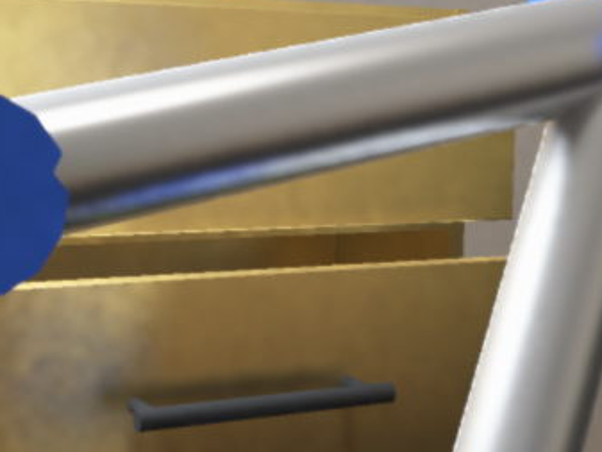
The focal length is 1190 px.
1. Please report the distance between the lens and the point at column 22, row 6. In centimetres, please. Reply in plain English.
Looks like 62 cm.
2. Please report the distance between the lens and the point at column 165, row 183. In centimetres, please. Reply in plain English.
Looks like 35 cm.
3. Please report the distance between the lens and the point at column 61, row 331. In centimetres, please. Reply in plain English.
Looks like 57 cm.
